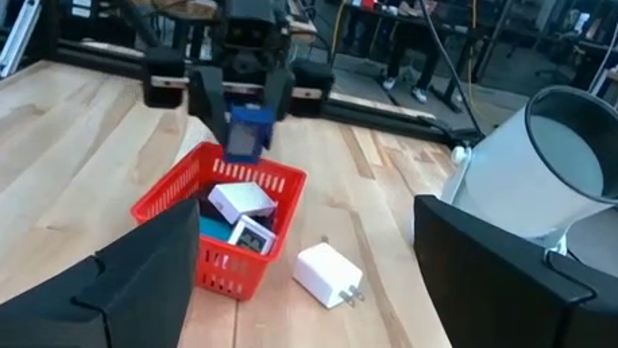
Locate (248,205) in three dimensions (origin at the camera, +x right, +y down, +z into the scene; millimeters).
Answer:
(-54, 28, 389)

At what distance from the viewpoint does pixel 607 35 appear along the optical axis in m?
3.74

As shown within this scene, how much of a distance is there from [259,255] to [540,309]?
0.839 feet

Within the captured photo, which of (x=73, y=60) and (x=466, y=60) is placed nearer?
(x=73, y=60)

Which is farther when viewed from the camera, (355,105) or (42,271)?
(355,105)

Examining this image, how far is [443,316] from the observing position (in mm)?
96

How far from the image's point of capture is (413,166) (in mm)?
688

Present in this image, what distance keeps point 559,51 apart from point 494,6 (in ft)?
2.38

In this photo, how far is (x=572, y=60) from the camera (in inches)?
154.32

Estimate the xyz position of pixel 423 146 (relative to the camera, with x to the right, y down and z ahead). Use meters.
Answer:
(0.198, -0.050, 0.787)

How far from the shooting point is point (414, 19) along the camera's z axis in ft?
12.76

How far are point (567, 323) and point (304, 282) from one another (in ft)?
1.05

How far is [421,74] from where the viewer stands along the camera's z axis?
429.3cm

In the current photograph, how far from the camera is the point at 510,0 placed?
4165mm

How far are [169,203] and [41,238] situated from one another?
0.343 feet

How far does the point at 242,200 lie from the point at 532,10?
4.65 metres

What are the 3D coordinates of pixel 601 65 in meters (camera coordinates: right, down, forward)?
(2.337, -0.878, 3.641)

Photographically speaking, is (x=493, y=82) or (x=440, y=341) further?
(x=493, y=82)

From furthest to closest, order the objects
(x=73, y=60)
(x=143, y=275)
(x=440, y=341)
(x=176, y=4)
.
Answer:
(x=176, y=4), (x=73, y=60), (x=440, y=341), (x=143, y=275)

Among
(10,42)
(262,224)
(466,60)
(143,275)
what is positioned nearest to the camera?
(143,275)

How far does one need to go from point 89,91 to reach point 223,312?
17.89 inches

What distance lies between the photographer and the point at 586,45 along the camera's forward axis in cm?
371.4

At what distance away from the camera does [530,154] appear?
36.1 cm
